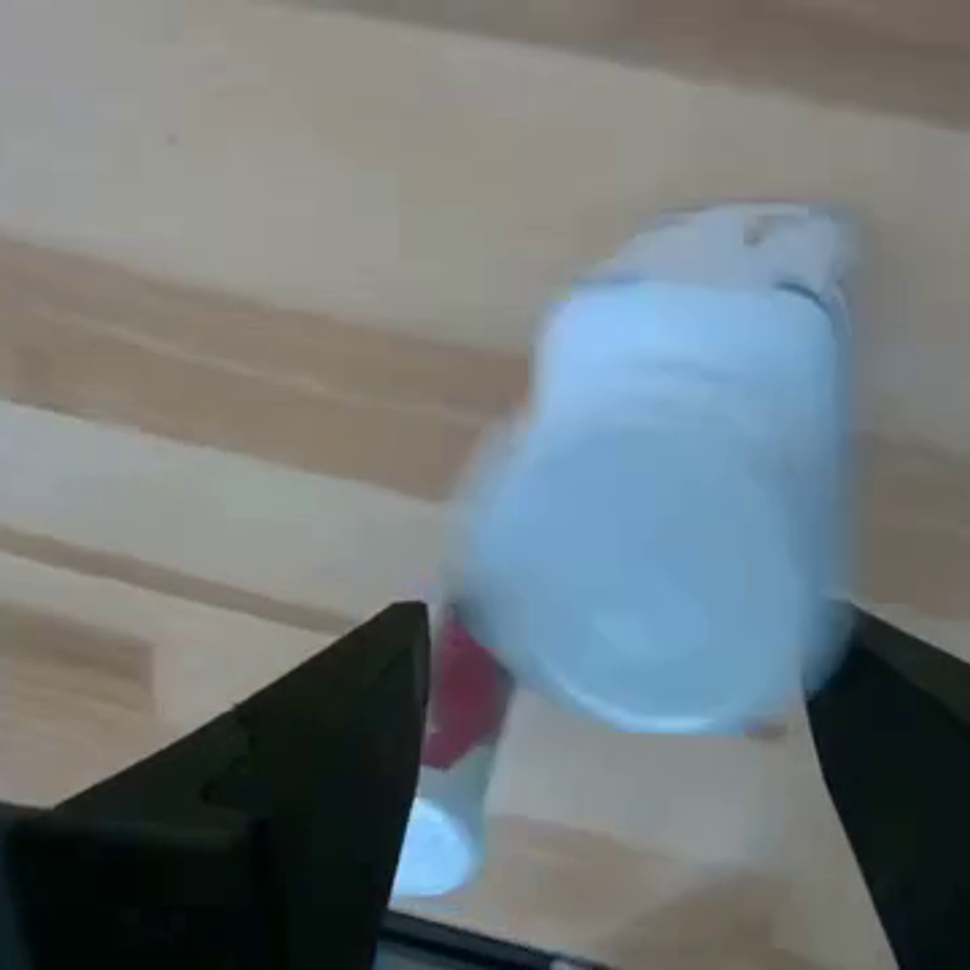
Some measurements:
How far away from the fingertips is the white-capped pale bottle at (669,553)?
The Euclidean distance from the gripper fingertips to the white-capped pale bottle at (669,553) is 22 millimetres.

